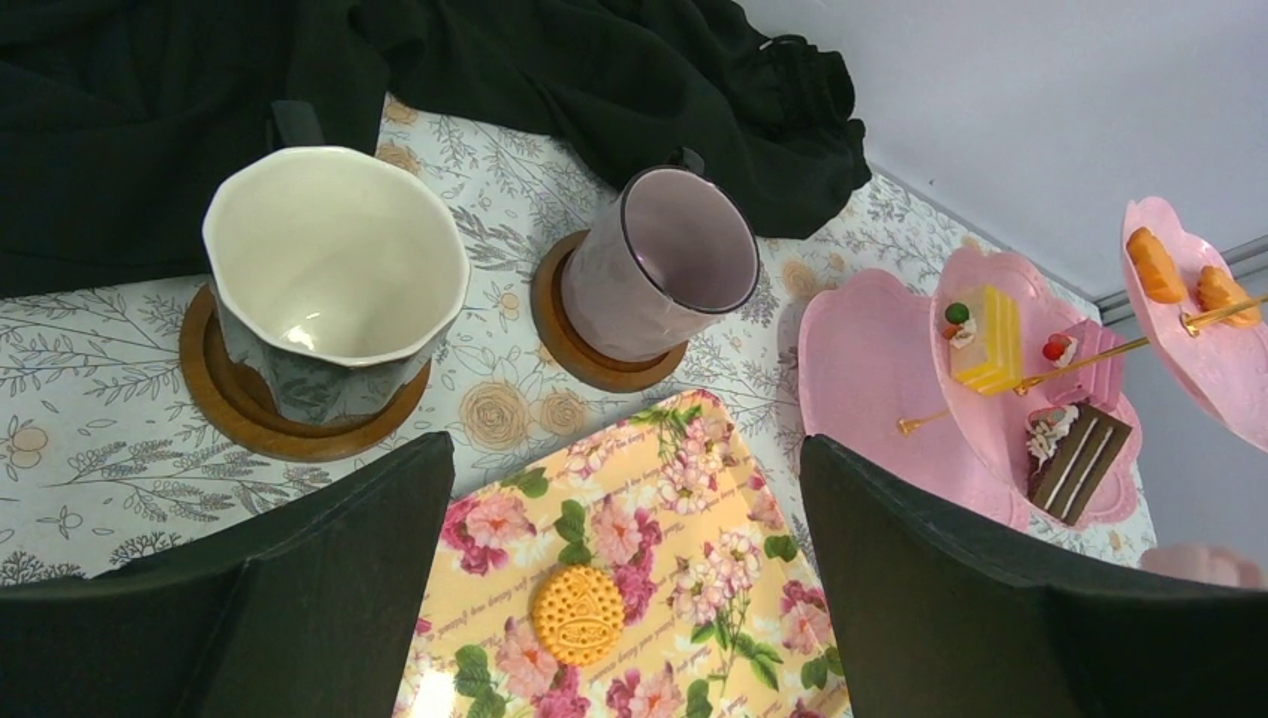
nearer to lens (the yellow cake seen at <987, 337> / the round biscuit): The round biscuit
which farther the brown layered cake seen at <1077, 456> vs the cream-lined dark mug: The brown layered cake
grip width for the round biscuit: 0.047m
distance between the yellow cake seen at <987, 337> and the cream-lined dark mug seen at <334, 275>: 0.373m
